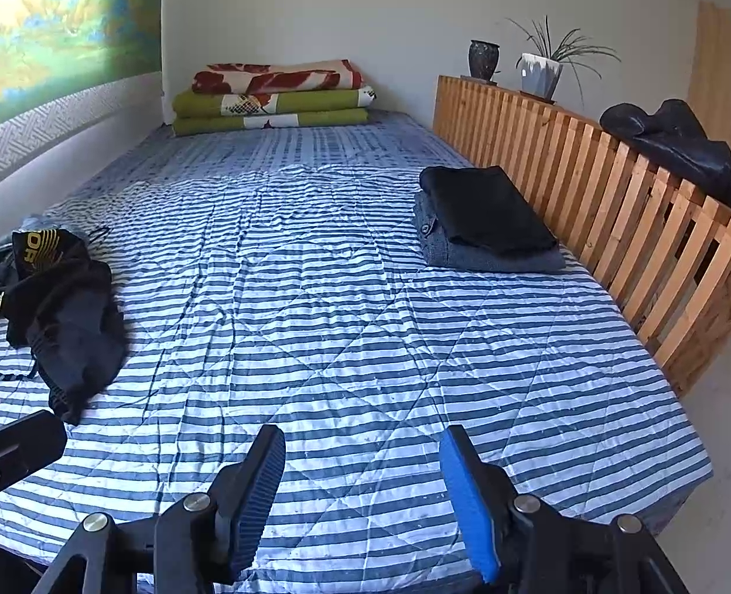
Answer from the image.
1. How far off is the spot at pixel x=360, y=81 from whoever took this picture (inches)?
The spot at pixel x=360, y=81 sits about 60 in away.
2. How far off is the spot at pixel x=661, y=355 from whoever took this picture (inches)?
The spot at pixel x=661, y=355 sits about 20 in away.
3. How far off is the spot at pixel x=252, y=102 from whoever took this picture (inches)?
The spot at pixel x=252, y=102 sits about 57 in away.
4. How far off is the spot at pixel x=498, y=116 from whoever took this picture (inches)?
The spot at pixel x=498, y=116 sits about 42 in away.
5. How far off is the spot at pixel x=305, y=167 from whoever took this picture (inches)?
The spot at pixel x=305, y=167 sits about 40 in away.
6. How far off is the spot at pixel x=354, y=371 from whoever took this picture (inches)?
The spot at pixel x=354, y=371 sits about 17 in away.
